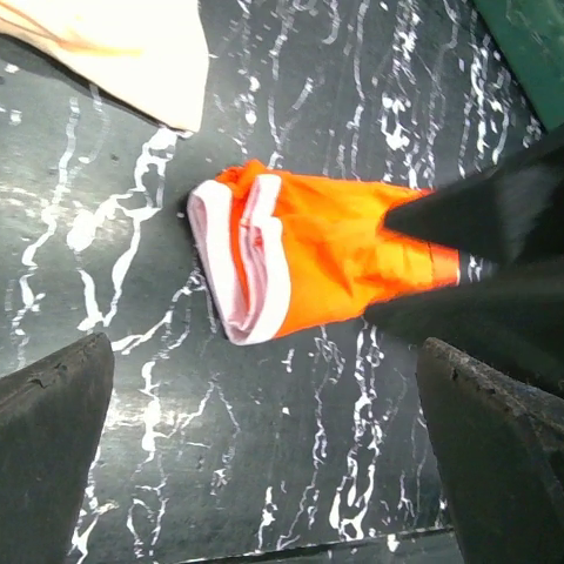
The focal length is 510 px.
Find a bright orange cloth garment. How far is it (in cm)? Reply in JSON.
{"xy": [303, 259], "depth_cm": 31.9}
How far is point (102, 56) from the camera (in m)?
0.262
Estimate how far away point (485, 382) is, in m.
0.105
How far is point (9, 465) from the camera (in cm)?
9.1
